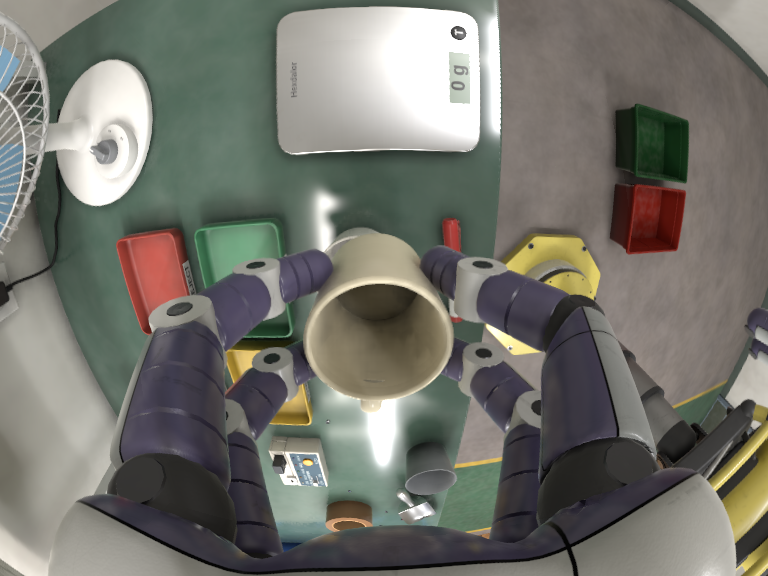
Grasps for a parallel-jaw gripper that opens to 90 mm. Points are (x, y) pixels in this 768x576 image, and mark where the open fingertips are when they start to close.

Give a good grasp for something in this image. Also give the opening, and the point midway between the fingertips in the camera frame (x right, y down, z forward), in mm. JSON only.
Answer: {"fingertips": [[401, 464], [452, 454]], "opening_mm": 90, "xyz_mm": [75, 301, 497]}

